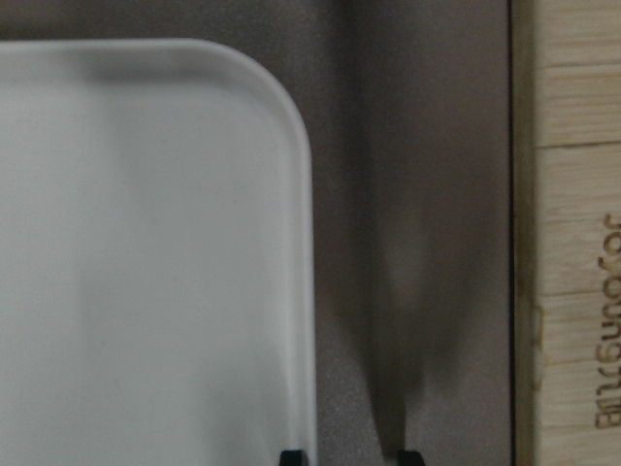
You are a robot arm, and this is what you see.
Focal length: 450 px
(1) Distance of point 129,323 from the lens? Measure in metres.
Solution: 0.148 metres
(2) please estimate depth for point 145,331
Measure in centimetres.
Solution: 14.8 centimetres
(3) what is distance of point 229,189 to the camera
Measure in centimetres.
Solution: 14.4 centimetres
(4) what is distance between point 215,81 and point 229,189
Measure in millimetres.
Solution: 34 millimetres
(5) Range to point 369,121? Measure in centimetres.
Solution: 14.3 centimetres
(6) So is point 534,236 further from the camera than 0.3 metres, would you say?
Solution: No
